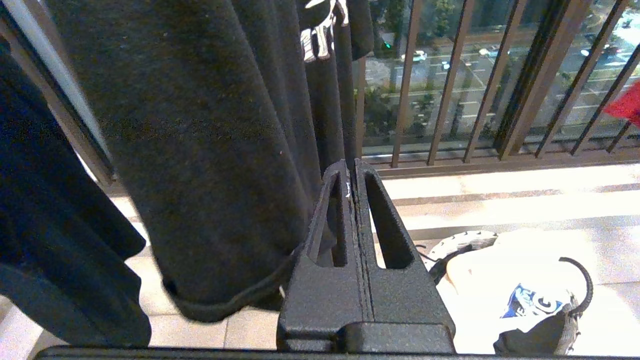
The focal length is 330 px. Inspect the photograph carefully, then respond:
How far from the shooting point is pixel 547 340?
718 millimetres

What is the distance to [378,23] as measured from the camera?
851mm

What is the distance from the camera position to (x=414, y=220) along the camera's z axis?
3.672 feet

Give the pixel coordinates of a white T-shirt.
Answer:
(525, 284)

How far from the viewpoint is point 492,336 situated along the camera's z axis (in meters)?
0.71
